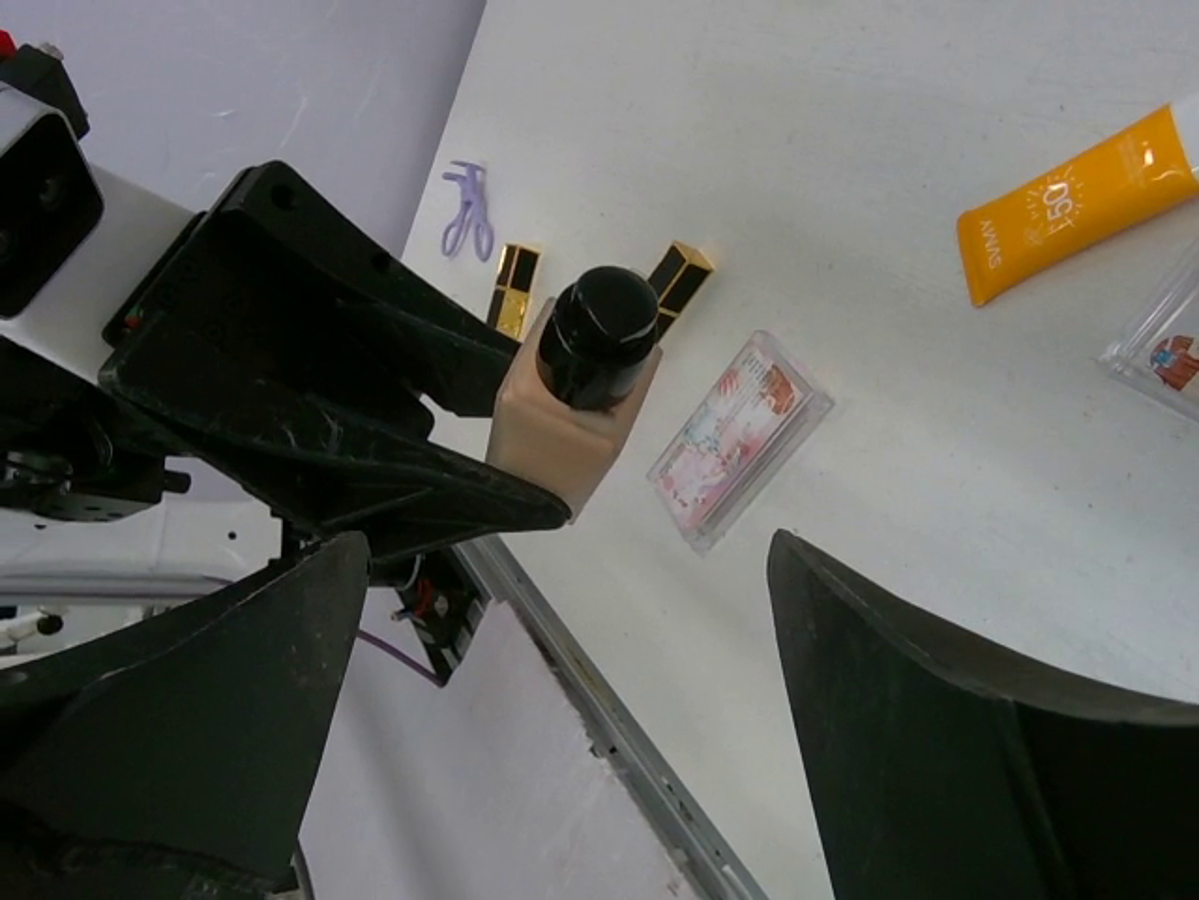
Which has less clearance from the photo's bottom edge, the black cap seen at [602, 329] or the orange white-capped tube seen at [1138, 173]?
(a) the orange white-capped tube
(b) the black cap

(b) the black cap

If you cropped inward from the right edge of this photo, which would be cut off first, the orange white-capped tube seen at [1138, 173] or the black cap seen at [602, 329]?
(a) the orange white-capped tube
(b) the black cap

(a) the orange white-capped tube

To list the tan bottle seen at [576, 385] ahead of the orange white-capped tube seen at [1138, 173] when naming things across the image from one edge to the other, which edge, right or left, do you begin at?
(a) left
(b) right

(a) left

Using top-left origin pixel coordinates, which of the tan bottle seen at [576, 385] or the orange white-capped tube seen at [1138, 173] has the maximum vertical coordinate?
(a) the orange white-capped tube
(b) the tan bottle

(b) the tan bottle

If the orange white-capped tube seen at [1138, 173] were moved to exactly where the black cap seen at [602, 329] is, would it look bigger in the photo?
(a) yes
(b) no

(a) yes

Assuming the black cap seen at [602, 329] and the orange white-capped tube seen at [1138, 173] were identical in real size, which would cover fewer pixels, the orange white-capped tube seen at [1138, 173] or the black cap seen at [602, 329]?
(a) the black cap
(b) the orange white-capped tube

(b) the orange white-capped tube

